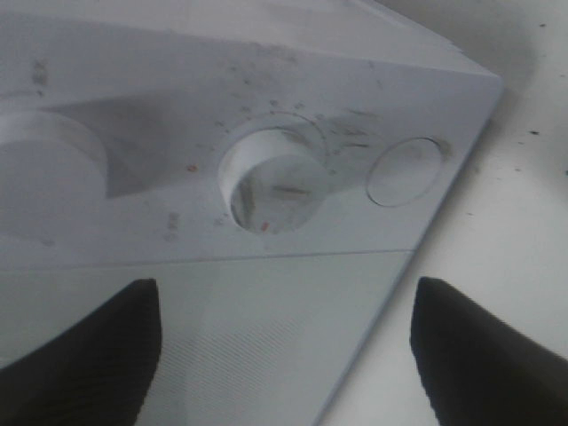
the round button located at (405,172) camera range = 7.5 in
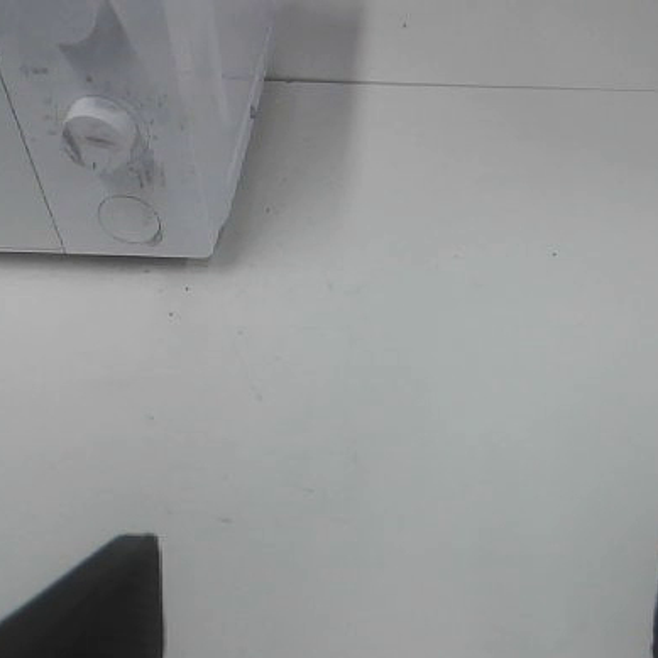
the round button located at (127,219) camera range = 20.1 in
